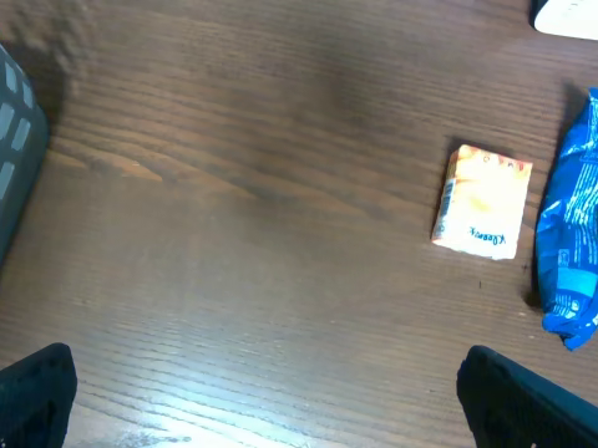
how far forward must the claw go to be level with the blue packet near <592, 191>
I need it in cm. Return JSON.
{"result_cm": 21.1}
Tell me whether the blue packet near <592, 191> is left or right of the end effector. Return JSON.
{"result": "right"}
